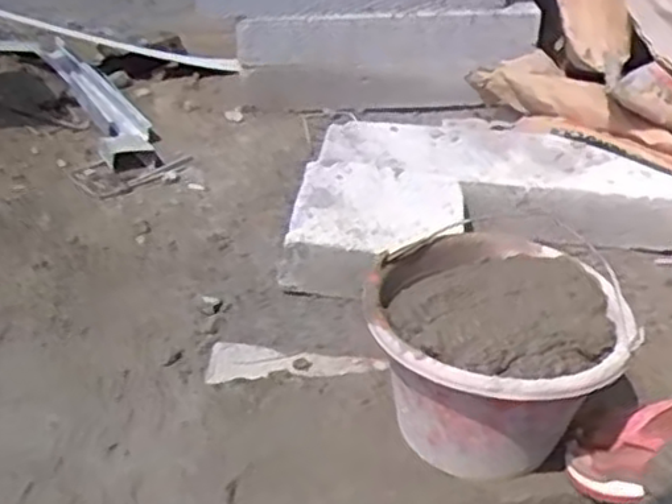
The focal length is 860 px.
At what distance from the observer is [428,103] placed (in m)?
1.688

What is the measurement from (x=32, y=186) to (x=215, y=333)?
0.510 m

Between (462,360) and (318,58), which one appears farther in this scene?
(318,58)

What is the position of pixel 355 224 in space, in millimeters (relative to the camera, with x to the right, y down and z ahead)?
(27, -37, 1163)

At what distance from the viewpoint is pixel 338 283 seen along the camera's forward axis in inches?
46.63

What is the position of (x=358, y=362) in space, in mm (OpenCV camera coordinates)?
(28, 137, 1072)

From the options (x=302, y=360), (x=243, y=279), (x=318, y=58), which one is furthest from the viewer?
(x=318, y=58)

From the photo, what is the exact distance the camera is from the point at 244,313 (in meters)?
1.162

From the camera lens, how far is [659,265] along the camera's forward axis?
4.200 ft

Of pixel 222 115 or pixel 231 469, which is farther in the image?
pixel 222 115

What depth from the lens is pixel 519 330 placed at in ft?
2.505

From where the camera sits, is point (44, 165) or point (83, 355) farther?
point (44, 165)

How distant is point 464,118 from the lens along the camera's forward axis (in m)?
1.671

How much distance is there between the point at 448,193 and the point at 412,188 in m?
0.052

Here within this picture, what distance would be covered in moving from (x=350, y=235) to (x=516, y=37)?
2.409 feet

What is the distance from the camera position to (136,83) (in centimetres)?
172.1

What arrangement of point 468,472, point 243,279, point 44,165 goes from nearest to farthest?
point 468,472 < point 243,279 < point 44,165

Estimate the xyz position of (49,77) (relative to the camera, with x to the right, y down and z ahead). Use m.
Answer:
(-0.542, -0.331, 1.647)

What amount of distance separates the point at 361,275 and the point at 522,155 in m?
0.361

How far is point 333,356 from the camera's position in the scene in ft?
3.535

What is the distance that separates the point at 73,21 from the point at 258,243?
0.912 metres

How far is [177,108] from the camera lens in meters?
1.680

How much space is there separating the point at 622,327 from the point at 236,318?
1.778 feet
